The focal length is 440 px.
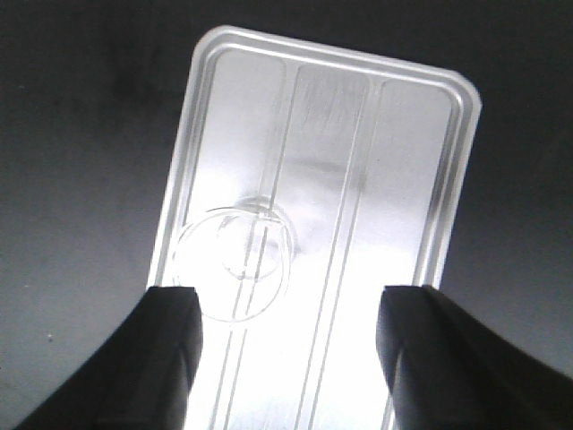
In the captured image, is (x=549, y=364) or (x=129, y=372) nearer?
(x=129, y=372)

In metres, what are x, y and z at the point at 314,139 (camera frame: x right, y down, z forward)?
(0.015, -0.032, 0.233)

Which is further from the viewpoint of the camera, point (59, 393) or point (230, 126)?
point (230, 126)

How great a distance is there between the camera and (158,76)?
0.792ft

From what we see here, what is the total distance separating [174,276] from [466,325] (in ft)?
0.579

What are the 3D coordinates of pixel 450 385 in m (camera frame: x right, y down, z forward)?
(0.029, 0.032, 0.078)

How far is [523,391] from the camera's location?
6.8 centimetres

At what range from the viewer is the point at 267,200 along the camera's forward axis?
234 mm

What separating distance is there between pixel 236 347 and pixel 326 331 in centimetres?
4.9

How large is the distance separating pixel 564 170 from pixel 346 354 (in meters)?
0.148

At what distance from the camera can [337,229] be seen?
0.234 m

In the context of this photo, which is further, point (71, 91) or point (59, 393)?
point (71, 91)

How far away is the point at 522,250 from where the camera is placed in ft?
0.762

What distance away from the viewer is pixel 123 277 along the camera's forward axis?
24.6 centimetres

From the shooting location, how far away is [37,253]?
24.9 cm

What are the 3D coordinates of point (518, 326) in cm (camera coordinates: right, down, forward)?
(12.3, 6.7, 23.5)

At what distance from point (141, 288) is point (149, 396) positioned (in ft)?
0.599

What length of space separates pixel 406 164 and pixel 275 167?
6.8 cm

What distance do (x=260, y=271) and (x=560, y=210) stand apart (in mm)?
158

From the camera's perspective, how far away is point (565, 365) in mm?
235

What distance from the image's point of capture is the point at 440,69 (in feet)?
0.750
